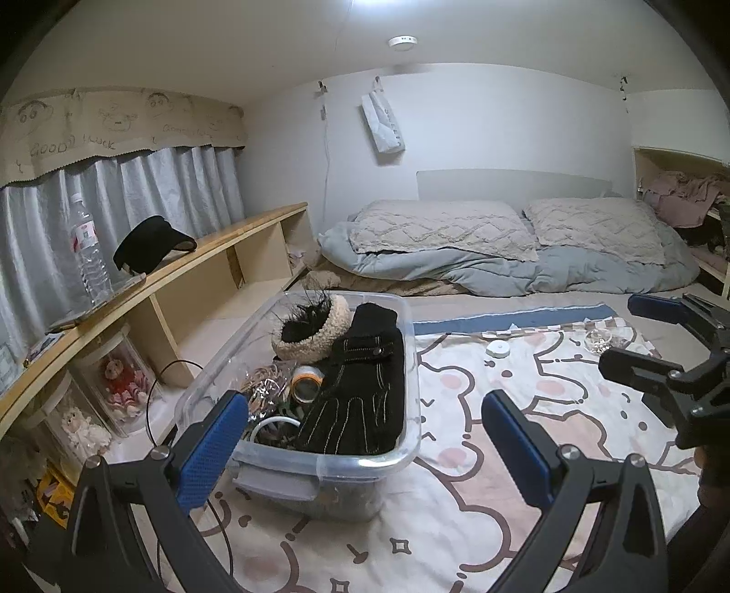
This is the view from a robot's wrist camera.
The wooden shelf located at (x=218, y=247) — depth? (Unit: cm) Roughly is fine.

roughly 70cm

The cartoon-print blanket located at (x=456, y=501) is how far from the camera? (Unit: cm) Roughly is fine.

roughly 30cm

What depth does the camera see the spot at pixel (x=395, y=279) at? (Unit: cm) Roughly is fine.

roughly 94cm

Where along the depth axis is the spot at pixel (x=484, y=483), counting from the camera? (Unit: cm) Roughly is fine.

roughly 31cm

